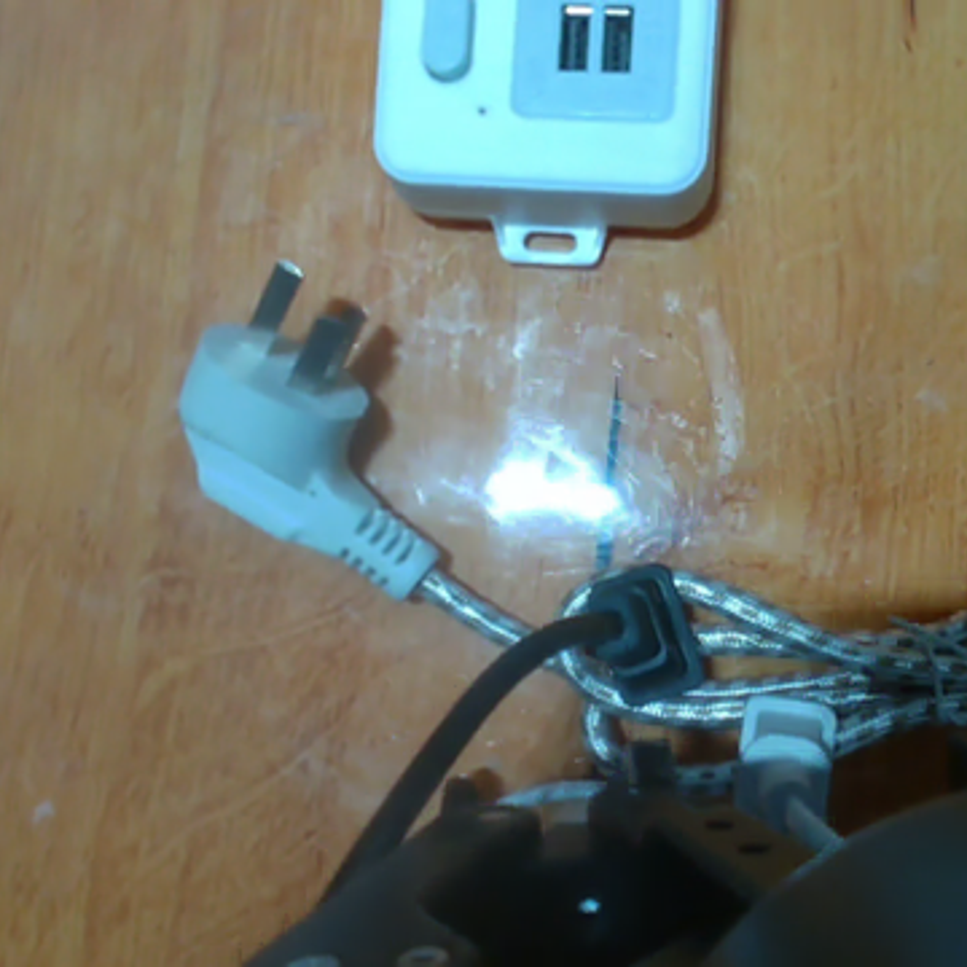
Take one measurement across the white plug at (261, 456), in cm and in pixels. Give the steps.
Physical span ≈ 3.4 cm
Edge pixels: (201, 476), (356, 426)
Span in pixels = √((356 - 201)² + (476 - 426)²) = 163 px
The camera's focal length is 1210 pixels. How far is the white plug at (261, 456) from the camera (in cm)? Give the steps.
Distance = focal length × physical span / span in pixels = 1210 × 3.4 / 163 = 25.2 cm
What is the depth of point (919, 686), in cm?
25.1
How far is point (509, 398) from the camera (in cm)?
27.9
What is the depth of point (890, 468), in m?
0.27
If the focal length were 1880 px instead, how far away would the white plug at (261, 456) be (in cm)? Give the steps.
Distance = focal length × physical span / span in pixels = 1880 × 3.4 / 163 = 39.2 cm
